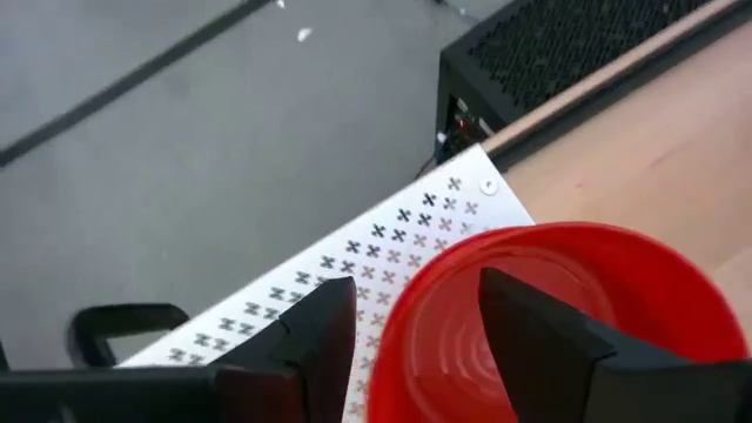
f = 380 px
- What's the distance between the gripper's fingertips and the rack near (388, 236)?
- 10.0 centimeters
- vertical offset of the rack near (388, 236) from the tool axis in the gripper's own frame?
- 2.7 centimeters down
